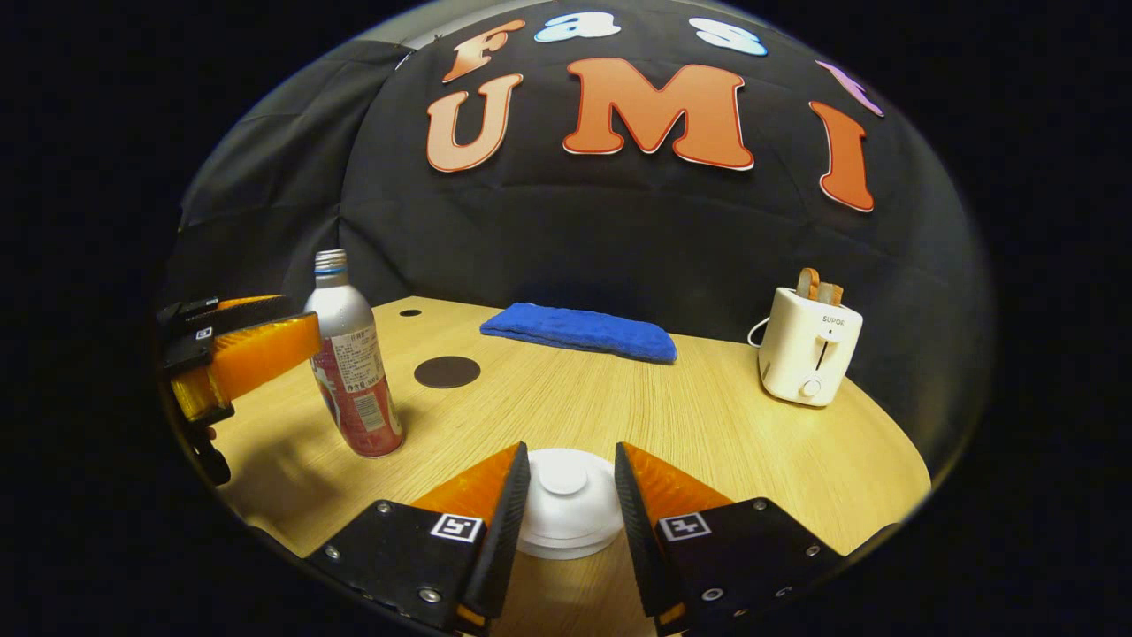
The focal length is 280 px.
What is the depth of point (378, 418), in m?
0.190
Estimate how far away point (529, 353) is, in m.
0.479
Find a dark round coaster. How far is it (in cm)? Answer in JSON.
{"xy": [447, 371], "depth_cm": 39.0}
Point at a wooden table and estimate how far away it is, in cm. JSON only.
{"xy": [707, 424], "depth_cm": 29.4}
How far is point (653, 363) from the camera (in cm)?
47.3
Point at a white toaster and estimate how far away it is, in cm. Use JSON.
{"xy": [810, 354], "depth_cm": 28.3}
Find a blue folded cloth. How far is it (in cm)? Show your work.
Position in the image: (579, 331)
Opposite edges: (494, 316), (674, 345)
Apparent size = sqrt((674 - 494)^2 + (345 - 316)^2) = 182 px
Physical size: about 37.2 cm
Depth = focal length * physical size / apparent size = 280 * 37.2 / 182 = 57.2 cm
